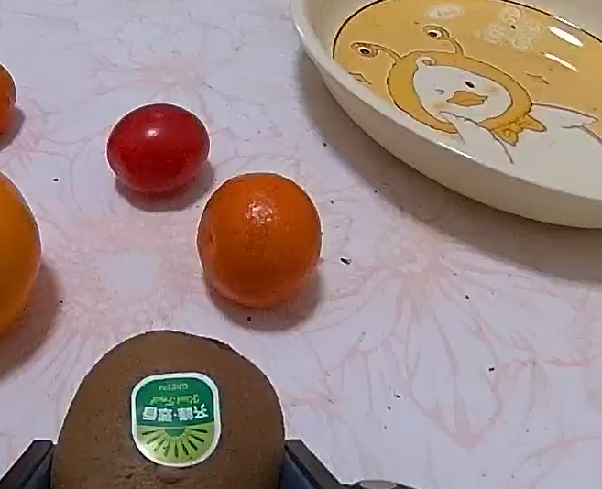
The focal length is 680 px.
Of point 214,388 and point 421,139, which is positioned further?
point 421,139

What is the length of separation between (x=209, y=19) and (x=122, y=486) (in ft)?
0.82

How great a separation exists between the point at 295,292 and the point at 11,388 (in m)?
0.09

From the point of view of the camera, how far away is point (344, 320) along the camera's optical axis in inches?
7.89

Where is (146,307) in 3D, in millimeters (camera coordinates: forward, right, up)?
(197, -45, -18)

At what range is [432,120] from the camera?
10.33 inches

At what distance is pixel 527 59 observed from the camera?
303 millimetres

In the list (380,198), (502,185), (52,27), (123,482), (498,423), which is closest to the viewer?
(123,482)

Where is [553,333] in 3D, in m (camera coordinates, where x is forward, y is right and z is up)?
(0.205, 0.081, -0.026)

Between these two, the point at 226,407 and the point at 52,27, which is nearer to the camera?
the point at 226,407

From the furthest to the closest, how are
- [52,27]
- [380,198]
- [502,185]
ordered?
[52,27]
[380,198]
[502,185]

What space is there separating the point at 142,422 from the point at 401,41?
0.23m

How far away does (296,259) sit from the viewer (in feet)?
0.61

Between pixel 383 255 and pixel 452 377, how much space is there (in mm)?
48

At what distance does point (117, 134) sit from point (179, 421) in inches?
5.00

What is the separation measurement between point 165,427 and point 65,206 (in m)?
0.13

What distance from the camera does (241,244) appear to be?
184 mm

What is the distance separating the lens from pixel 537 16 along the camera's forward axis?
331mm

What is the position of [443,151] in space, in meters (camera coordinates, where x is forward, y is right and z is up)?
(0.205, 0.044, 0.028)

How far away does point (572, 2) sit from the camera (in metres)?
0.33

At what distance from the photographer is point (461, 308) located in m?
0.21

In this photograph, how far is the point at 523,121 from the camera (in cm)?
26.9

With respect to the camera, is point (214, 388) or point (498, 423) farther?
point (498, 423)
